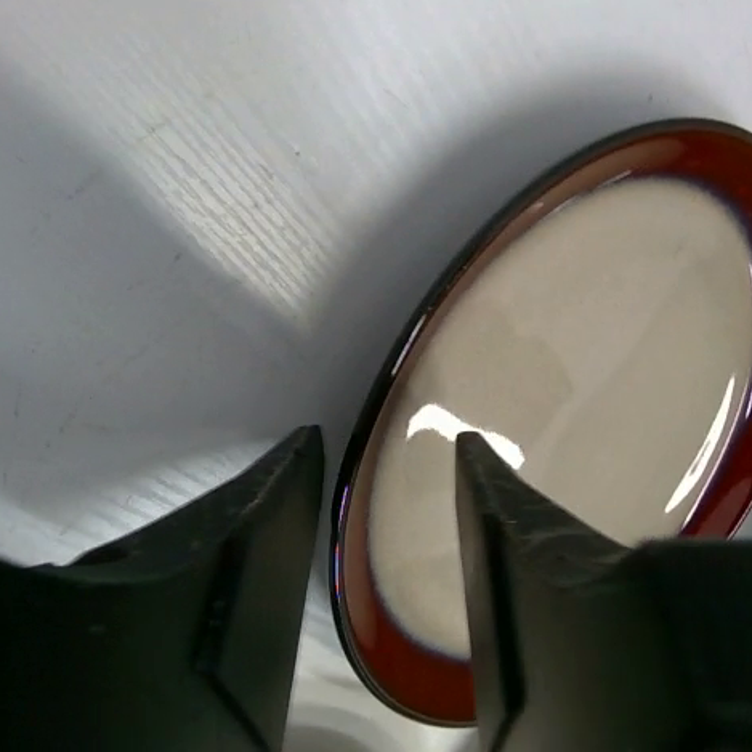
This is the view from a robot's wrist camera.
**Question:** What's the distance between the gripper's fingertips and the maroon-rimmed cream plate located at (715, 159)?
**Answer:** 12.1 centimeters

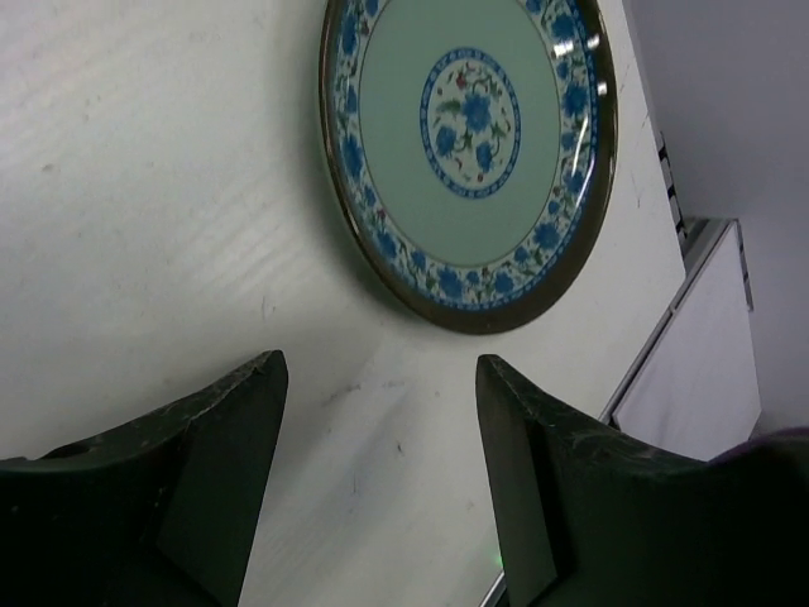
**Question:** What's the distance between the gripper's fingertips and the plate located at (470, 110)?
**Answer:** 10.4 centimeters

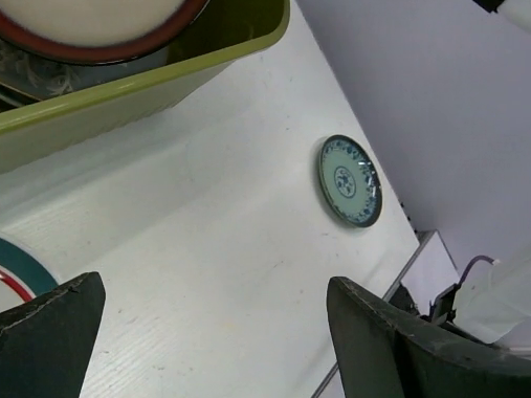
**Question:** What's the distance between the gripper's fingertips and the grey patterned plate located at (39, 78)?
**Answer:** 26.1 centimeters

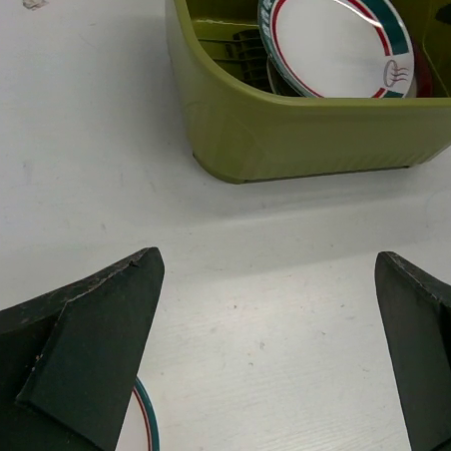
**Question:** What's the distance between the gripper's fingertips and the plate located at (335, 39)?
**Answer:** 39.2 centimeters

